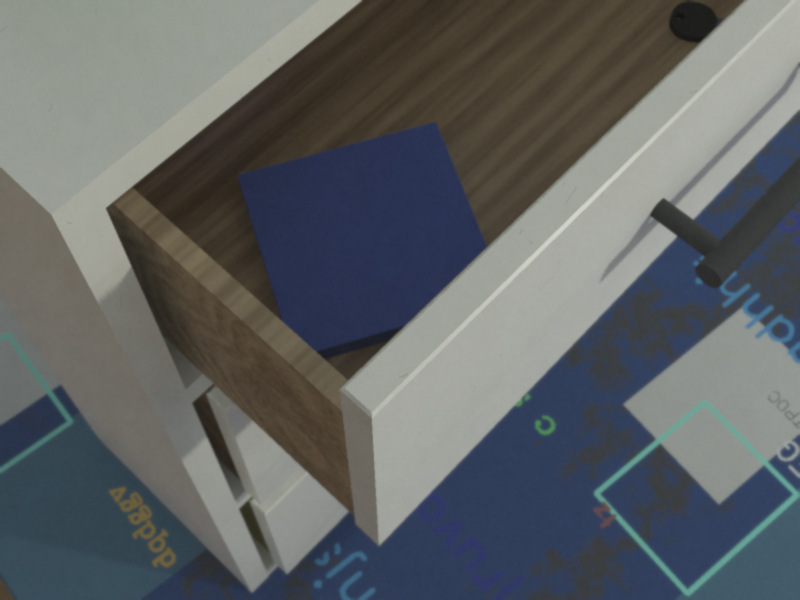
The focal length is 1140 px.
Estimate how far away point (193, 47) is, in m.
0.333
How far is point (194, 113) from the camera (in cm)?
32.9
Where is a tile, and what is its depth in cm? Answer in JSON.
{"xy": [361, 236], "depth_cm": 46.6}
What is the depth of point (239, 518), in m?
0.610
